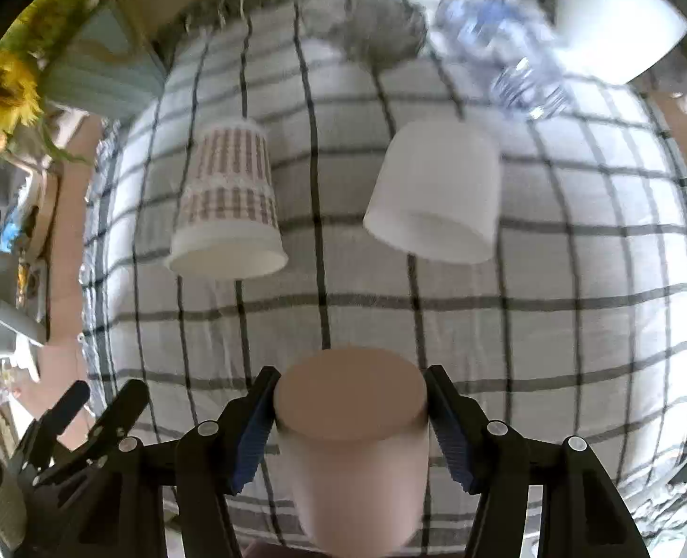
Ranking the plain white cup at pixel (434, 194) and the pink cup at pixel (353, 454) by distance from the camera, which comes out farther? Tell me briefly. Answer: the plain white cup
Can you tell if the patterned paper cup at pixel (227, 208) is more than 0.09 metres away from the camera? Answer: Yes
How far is the spot at pixel (470, 356) from where the picture was taken? Tell me briefly. Answer: The camera is 0.17 metres from the spot at pixel (470, 356).
distance from camera to the checked cloth at pixel (559, 331)? Tell me briefly. Answer: Somewhere near 0.15 metres.
